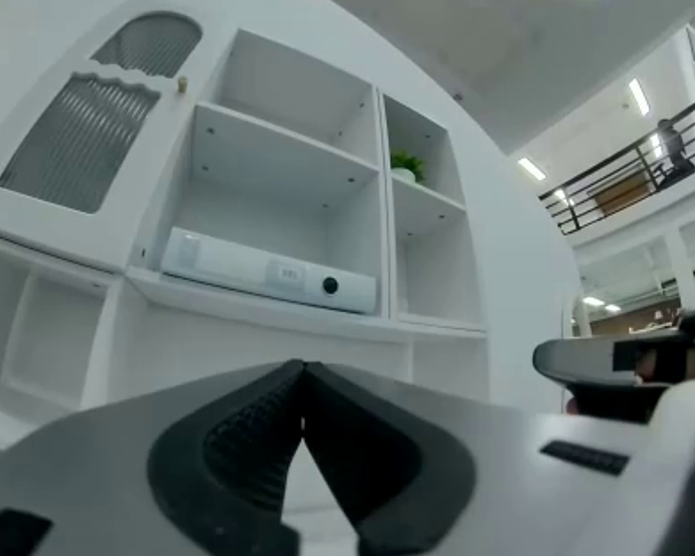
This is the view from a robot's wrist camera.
| the spot at 391,298 distance to camera (inches) | 18.6 |
| true distance the spot at 139,241 to the spot at 478,375 (inches) | 27.4 |
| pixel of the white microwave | not in view |
| higher shelf position in the image | 287,198 |
